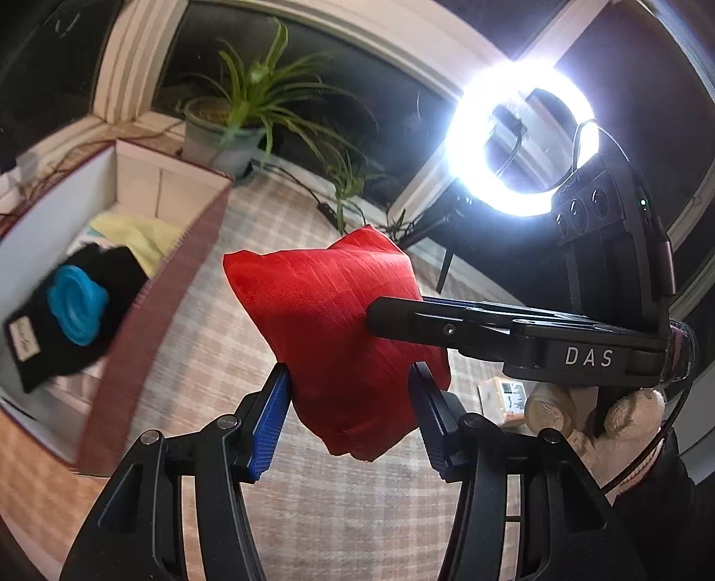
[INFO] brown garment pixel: Can't see any brown garment
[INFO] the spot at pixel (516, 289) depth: 74.9 centimetres
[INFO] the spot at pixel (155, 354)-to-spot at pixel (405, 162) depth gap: 30.8 centimetres
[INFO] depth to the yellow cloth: 21.6 centimetres
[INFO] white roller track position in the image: Not visible
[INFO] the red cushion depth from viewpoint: 10.5 centimetres
